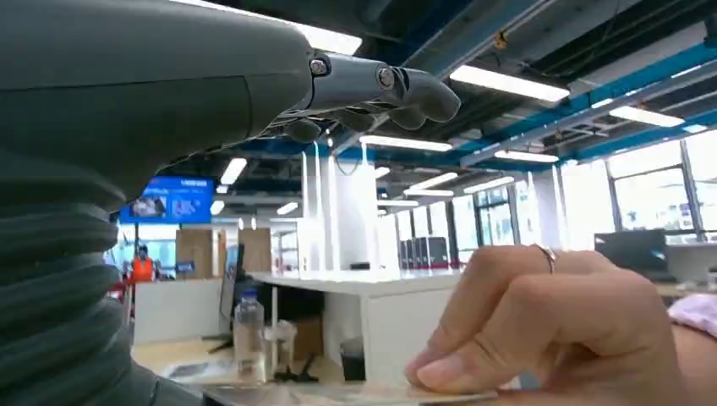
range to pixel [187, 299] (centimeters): 140.6
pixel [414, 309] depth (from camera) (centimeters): 40.5
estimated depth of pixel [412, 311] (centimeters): 40.4
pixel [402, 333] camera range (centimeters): 39.8
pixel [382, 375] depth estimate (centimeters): 38.3
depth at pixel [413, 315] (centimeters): 40.4
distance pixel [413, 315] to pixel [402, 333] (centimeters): 2.3
